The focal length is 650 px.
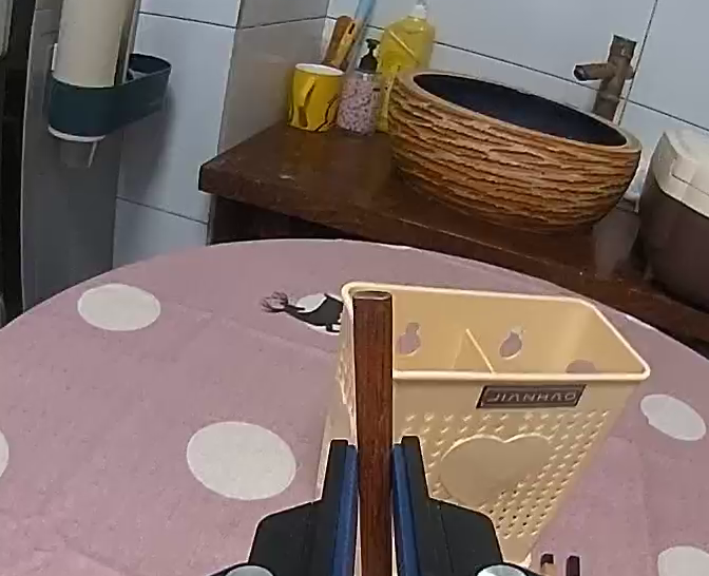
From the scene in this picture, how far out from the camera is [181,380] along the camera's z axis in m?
0.456

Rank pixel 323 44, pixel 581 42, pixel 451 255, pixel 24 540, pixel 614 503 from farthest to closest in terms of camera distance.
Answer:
pixel 323 44 > pixel 581 42 > pixel 451 255 > pixel 614 503 > pixel 24 540

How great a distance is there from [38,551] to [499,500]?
0.248 meters

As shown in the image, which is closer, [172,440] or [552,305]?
[552,305]

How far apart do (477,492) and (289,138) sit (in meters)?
0.819

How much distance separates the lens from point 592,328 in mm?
330

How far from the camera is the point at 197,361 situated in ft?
1.570

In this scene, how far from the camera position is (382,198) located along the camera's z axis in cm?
86.3

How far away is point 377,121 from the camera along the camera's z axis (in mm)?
1104

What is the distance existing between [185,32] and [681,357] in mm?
767

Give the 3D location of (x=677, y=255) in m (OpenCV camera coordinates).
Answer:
(0.408, -0.041, 0.746)

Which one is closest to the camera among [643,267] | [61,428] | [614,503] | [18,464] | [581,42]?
[18,464]

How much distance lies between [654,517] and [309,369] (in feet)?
0.941

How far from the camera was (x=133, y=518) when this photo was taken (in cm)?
33.8

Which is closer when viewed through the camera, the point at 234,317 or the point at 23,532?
the point at 23,532

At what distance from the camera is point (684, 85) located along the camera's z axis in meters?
1.062

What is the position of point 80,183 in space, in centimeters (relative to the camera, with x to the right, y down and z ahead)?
(-38.9, -14.9, 85.5)

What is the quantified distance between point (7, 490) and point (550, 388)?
30.5cm

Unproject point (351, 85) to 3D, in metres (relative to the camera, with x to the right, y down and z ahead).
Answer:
(-0.006, -0.348, 1.079)

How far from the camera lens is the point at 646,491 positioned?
1.439ft

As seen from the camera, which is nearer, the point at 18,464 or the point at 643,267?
the point at 18,464

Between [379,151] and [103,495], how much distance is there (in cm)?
81.1

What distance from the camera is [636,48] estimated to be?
3.470 ft
